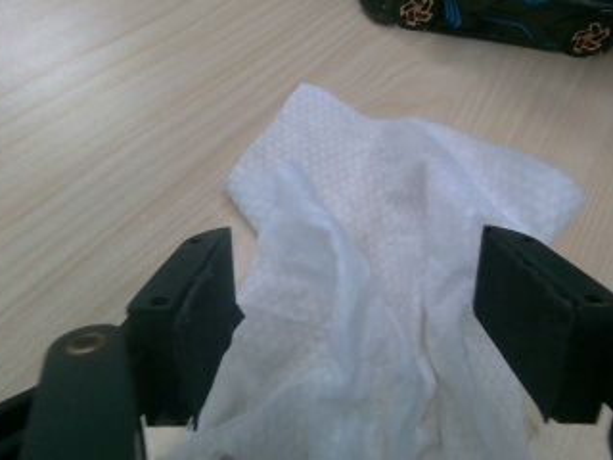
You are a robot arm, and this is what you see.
The distance between the lens and the wipe @ <370, 259> is 14 centimeters.
Relative to the camera, the point at <27, 142> sits at a depth of 16 centimeters.
Seen from the camera, of the point at <236, 125> and the point at <612, 303> the further one is the point at <236, 125>.
The depth at the point at <433, 322> is 13 centimeters.
The photo places the point at <58, 265> at a depth of 13 centimeters.
The distance between the lens and the point at <499, 92> is 19 centimeters.
